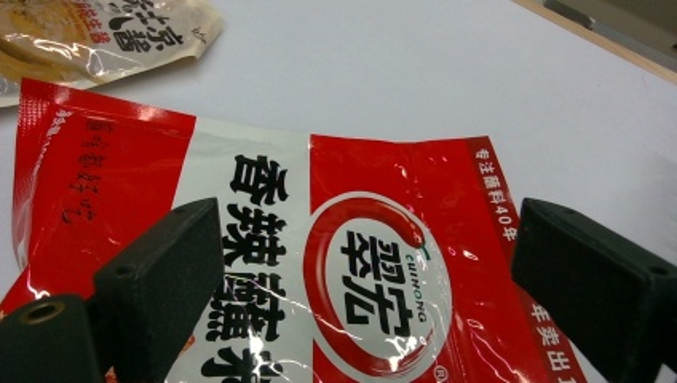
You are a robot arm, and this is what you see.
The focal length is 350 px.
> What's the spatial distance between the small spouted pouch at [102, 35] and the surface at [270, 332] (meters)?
0.175 meters.
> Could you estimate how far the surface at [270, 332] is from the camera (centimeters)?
12.5 centimeters.
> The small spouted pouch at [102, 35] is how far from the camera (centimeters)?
18.1 centimeters.
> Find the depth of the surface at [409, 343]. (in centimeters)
13.2 centimeters.
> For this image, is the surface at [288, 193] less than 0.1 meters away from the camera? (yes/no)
No.
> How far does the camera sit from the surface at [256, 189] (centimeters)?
15.5 centimeters.
